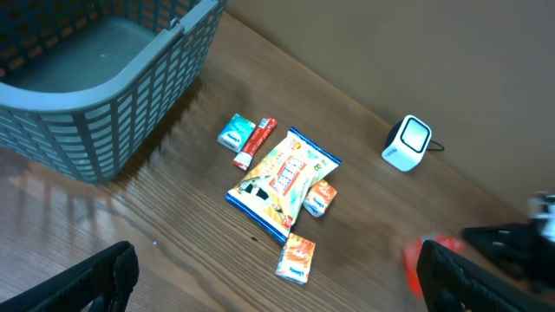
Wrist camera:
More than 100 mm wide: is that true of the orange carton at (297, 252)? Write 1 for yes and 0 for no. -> 0
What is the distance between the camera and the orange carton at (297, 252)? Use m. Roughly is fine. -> approximately 0.50 m
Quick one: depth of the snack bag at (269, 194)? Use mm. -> approximately 538 mm
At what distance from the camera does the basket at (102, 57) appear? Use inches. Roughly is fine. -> approximately 22 in
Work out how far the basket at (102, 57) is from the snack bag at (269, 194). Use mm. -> approximately 422 mm
